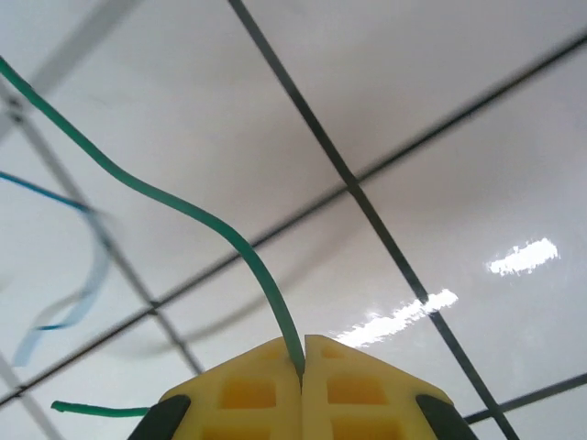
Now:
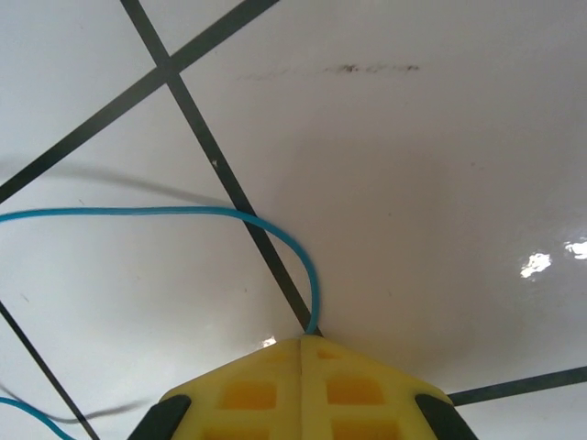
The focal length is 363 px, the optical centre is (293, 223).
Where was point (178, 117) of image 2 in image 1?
[23, 135]
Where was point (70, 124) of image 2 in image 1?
out of view
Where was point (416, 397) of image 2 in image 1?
on the gripper
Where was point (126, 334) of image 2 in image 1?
[14, 280]
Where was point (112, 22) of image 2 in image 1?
out of view
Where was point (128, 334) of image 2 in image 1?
[15, 279]
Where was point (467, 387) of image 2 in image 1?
[198, 271]
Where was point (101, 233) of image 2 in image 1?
out of view
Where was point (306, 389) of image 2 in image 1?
on the gripper
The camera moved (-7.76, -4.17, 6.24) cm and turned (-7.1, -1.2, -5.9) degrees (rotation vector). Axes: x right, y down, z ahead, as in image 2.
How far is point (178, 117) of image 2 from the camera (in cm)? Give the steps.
Match in image 1: (23, 135)
Lens distortion: small
Corrected for the turn = (23, 135) rotated by (7.1, 1.2, 5.9) degrees = (36, 59)
Shift in x = 36 - 178 = -142 px
Pixels from centre = 36 - 293 = -257 px
Depth = (focal length * move right - pixels from centre * move ahead) / shift = (363 * (-7.76) - (-257) * 6.24) / (-142) = (-2816.88 - (-1603.68)) / (-142) = -1213.2 / (-142) = 8.5 cm
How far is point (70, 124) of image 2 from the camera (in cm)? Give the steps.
Match in image 1: out of view, so can't triangulate
Estimated depth: about 9.1 cm
